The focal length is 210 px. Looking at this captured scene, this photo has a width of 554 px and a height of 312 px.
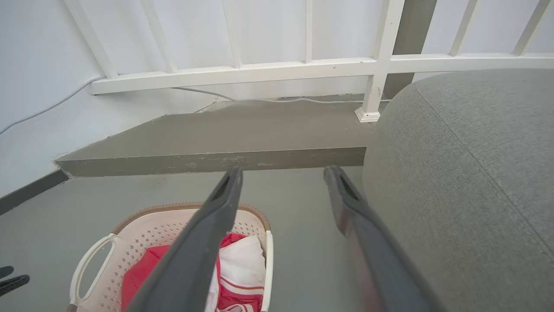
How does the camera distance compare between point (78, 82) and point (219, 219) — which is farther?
point (78, 82)

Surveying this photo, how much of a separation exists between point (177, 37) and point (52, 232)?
701 millimetres

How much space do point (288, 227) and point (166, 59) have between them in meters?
0.56

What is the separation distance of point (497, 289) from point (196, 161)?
64.3cm

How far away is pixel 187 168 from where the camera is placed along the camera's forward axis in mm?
658

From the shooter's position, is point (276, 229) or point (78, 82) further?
point (78, 82)

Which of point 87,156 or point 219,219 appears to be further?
point 87,156

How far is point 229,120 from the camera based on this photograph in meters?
0.76

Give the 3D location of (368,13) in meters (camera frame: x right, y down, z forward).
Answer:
(0.314, -0.484, 0.717)

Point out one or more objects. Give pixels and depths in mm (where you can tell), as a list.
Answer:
- laundry basket [143,229]: 393 mm
- thin white cable [264,100]
- white railing [243,72]: 594 mm
- low grey-brown raised step [225,138]: 674 mm
- sofa [468,173]: 196 mm

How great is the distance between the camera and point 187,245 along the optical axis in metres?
0.07

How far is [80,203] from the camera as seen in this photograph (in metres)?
0.61

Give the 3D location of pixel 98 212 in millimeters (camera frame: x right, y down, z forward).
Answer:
(-502, 166, 581)

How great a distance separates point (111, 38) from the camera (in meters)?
0.61

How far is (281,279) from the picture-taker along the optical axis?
1.352 feet

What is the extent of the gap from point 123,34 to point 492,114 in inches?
34.50

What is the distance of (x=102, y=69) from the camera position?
63.2 cm

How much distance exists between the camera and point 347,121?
2.270 ft
